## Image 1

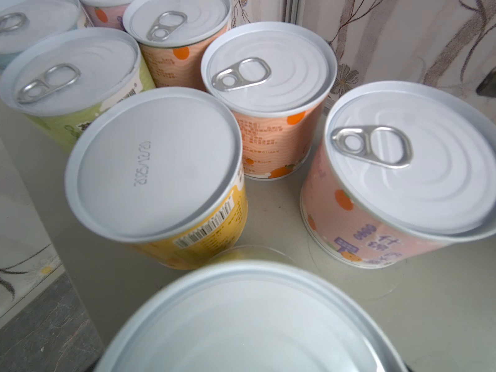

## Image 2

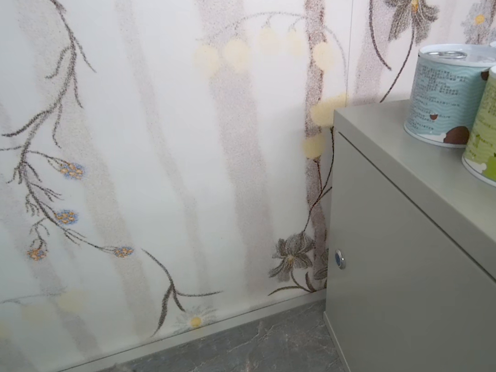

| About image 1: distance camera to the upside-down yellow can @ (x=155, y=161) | 0.091 m. |
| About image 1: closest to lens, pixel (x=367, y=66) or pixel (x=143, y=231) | Pixel (x=143, y=231). |
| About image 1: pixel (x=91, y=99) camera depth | 0.109 m. |
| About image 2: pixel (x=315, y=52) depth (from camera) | 0.414 m. |
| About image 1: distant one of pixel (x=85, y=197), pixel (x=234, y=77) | Pixel (x=234, y=77). |
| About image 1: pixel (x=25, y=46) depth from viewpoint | 0.133 m. |
